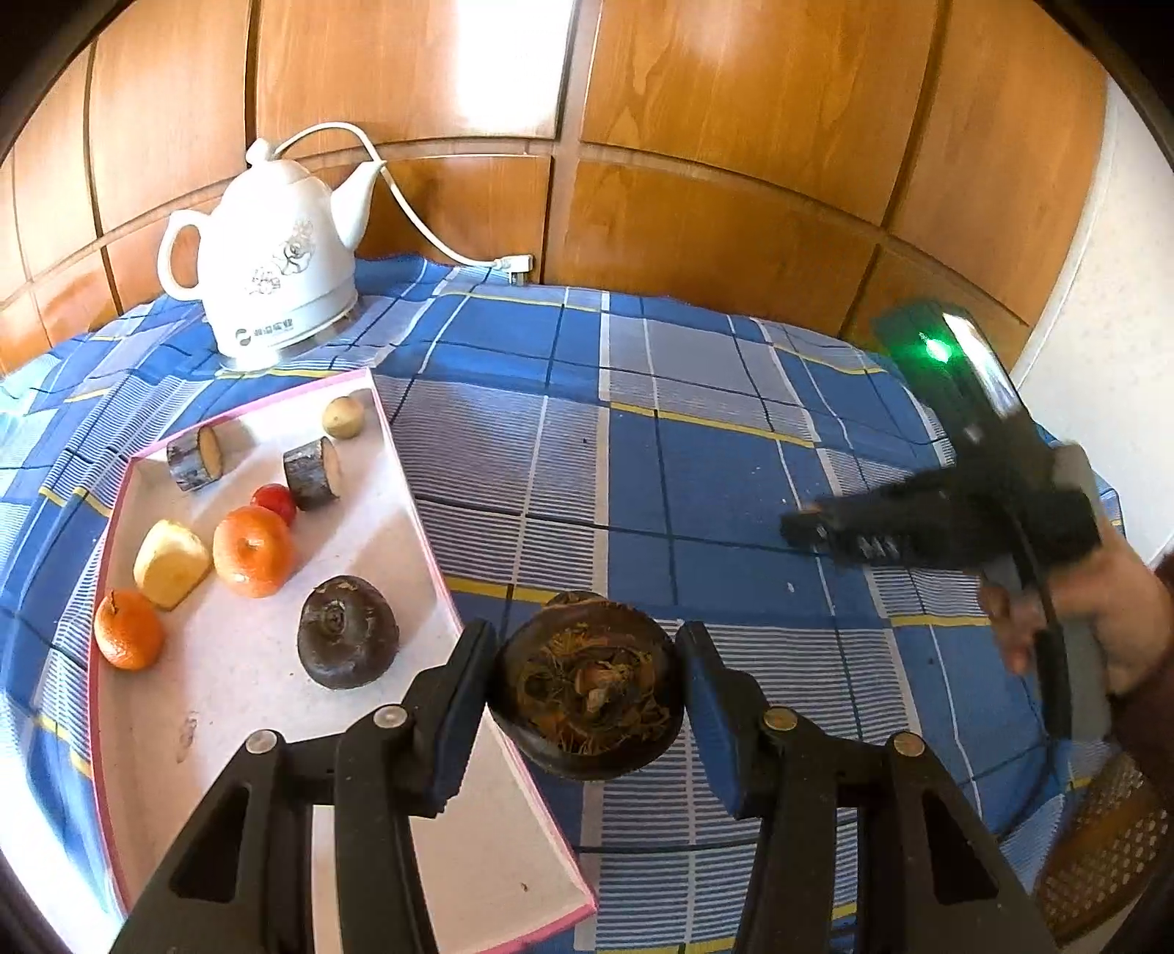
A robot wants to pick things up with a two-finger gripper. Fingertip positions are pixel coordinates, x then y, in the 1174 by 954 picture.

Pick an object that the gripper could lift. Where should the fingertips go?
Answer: [[217, 609], [314, 533]]

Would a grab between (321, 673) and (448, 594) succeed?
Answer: No

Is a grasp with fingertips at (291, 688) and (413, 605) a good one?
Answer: Yes

